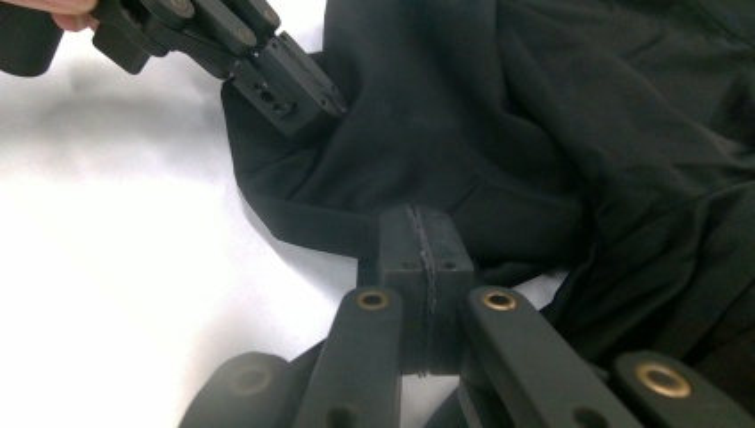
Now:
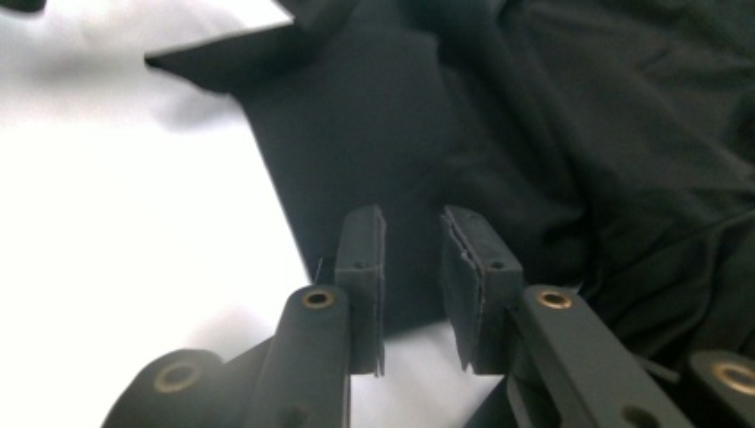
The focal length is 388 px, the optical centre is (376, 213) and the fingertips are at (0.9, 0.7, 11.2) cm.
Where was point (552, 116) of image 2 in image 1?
[538, 102]
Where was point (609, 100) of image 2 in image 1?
[595, 84]
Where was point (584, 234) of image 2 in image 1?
[579, 214]
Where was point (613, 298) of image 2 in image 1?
[605, 272]
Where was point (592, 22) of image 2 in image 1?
[584, 10]
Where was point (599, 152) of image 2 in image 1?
[585, 133]
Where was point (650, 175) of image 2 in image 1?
[634, 153]
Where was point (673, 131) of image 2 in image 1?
[658, 111]
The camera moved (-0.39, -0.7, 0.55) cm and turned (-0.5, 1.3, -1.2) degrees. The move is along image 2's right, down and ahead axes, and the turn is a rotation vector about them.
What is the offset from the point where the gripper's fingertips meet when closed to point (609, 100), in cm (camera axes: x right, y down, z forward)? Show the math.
Same point in image 1: (595, 84)
Lens distortion: small, but the parallax is too slight for a reliable depth
Depth: about 13.8 cm
Right of the camera = (x - centre x) * depth / focal length = (609 - 376) * 13.8 / 388 = 8.3 cm
Down from the camera = (y - centre y) * depth / focal length = (100 - 213) * 13.8 / 388 = -4.0 cm
Offset = (right, down, depth) - fingertips = (8.3, -4.0, 13.8) - (0.9, 0.7, 11.2) = (7.4, -4.7, 2.6) cm
Would closing now pinch that exact spot? no
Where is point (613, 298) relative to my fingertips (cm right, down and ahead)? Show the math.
Same point in image 1: (605, 272)
Lens distortion: small
Without the rotation = (605, 272) rotated by (0.5, -1.3, 1.2) degrees = (592, 272)
Shift in y = 272 - 298 = -26 px
Pixels from centre = 272 - 213 = 59 px
Depth = (focal length * move down - pixels from centre * move ahead) / shift = (388 * (-0.7) - 59 * 0.55) / (-26) = (-271.6 - 32.45) / (-26) = -304.05 / (-26) = 11.7 cm
Right of the camera = (x - centre x) * depth / focal length = (613 - 376) * 11.7 / 388 = 7.1 cm
Down from the camera = (y - centre y) * depth / focal length = (298 - 213) * 11.7 / 388 = 2.6 cm
Offset = (right, down, depth) - fingertips = (7.1, 2.6, 11.7) - (0.9, 0.7, 11.2) = (6.2, 1.9, 0.5) cm
Would closing now pinch that exact spot? no
